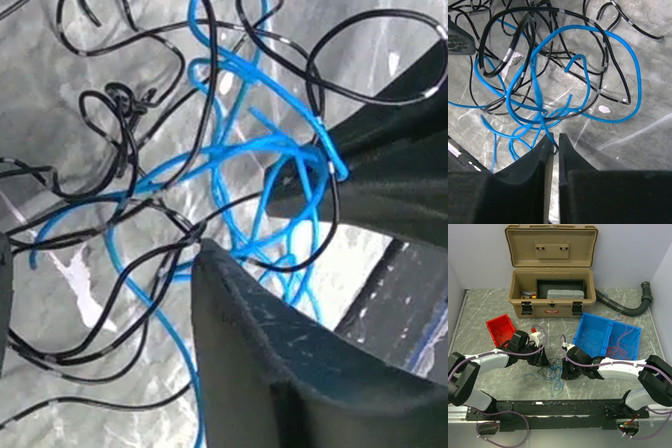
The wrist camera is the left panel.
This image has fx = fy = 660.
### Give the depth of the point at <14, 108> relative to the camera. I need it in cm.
16.5

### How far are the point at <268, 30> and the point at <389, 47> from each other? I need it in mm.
87

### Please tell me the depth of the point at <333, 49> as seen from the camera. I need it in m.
0.262

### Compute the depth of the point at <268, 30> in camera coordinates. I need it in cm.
22.7

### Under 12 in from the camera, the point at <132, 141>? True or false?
True

